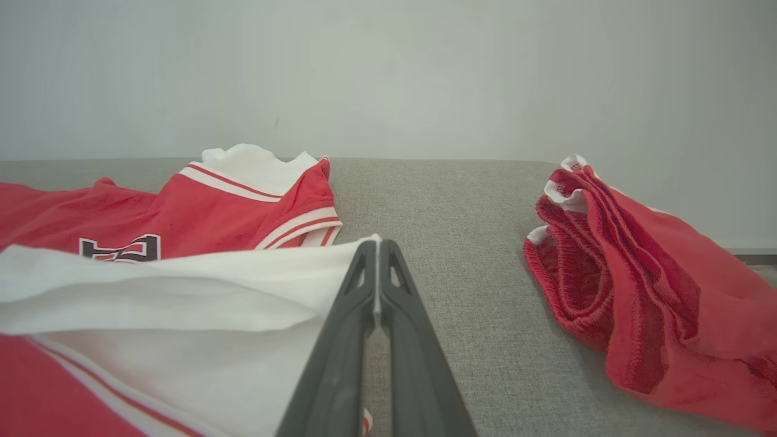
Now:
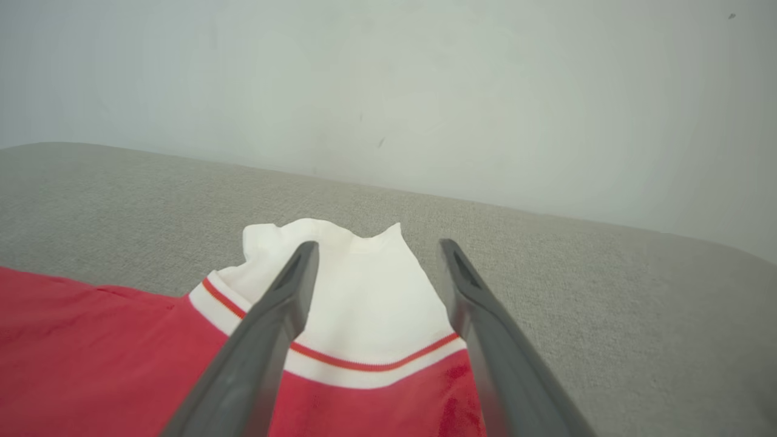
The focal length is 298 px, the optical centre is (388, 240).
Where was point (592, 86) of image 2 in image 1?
[434, 54]
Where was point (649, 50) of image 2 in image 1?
[468, 22]
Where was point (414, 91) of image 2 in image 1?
[293, 70]
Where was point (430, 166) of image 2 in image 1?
[321, 137]
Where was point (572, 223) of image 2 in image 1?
[427, 160]
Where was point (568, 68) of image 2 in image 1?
[413, 41]
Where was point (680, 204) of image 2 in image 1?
[519, 142]
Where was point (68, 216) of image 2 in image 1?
out of view
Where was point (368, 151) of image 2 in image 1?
[263, 129]
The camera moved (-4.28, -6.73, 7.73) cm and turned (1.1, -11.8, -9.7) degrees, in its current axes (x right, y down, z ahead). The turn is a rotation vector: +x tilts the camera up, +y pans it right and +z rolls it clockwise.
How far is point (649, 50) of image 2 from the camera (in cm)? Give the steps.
Match in image 1: (468, 22)
Lens distortion: too large to triangulate
Depth ≈ 33.0 cm
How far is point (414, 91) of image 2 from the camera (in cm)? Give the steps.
Match in image 1: (293, 70)
Lens distortion: small
Corrected for the turn = (293, 70) rotated by (-1.1, 11.8, 9.7) degrees = (385, 75)
Parallax in x = 385 - 414 = -29 px
Pixels from centre = 385 - 388 = -3 px
Depth = (focal length × move right - pixels from centre × move ahead) / parallax = (298 × (-4.28) - (-3) × 7.73) / (-29) = (-1275.44 - (-23.19)) / (-29) = -1252.25 / (-29) = 43.2 cm
